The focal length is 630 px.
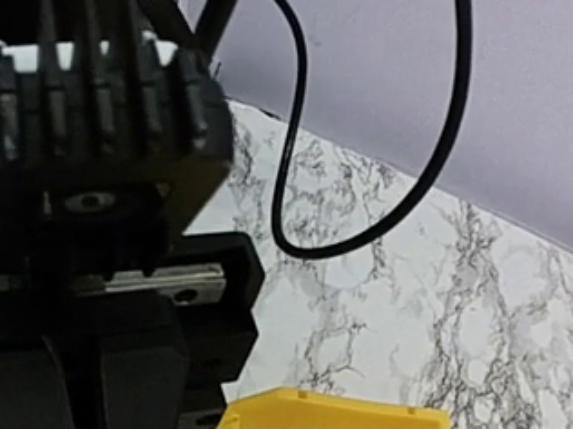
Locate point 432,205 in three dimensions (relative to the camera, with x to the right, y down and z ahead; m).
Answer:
(0.177, -0.012, 0.746)

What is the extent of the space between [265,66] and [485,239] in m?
0.347

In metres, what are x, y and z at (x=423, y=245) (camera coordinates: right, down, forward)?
(0.154, 0.033, 0.692)

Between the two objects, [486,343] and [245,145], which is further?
[245,145]

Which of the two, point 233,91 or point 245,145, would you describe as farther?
point 233,91

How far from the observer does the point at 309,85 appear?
794mm

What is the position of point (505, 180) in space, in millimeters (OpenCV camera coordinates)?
(303, -50, 833)

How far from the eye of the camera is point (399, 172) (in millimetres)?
768

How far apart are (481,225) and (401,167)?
0.146 meters

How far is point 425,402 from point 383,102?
0.393 metres

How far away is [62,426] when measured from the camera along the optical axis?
11.5 cm

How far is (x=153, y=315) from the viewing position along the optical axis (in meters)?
0.136

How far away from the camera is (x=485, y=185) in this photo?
847 millimetres

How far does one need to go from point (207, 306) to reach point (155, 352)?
1.36 inches

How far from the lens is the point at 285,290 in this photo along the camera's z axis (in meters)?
0.580

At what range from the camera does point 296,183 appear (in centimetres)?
68.6

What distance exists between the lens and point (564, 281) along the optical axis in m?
0.753

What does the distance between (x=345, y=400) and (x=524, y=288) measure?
1.240 ft

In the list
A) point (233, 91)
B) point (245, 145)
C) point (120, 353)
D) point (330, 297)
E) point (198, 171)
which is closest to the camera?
point (198, 171)

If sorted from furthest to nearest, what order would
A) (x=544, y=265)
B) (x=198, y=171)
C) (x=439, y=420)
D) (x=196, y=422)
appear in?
(x=544, y=265), (x=439, y=420), (x=196, y=422), (x=198, y=171)

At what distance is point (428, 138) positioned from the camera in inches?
32.00

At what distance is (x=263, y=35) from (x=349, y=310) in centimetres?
36.5

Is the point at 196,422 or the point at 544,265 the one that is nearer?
the point at 196,422
